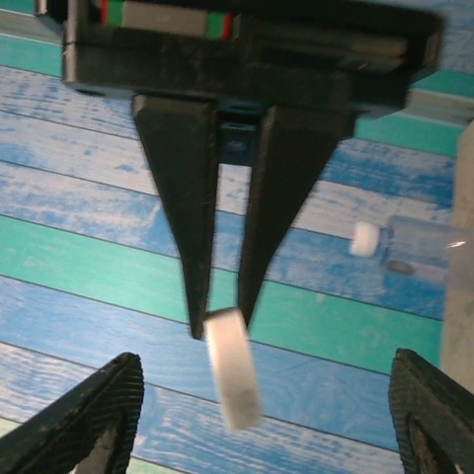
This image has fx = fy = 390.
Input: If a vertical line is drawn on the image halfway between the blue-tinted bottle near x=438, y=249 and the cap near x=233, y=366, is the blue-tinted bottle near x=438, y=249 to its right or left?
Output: Right
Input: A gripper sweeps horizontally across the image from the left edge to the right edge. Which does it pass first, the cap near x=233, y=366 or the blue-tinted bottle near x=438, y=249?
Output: The cap
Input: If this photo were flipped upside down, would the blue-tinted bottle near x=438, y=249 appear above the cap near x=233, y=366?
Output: No
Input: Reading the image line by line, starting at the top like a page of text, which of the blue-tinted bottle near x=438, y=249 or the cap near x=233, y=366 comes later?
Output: The cap
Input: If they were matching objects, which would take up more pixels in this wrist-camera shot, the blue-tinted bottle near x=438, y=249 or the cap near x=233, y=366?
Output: The cap
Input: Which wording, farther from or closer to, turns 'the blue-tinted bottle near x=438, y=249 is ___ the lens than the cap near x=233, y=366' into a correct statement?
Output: Farther from
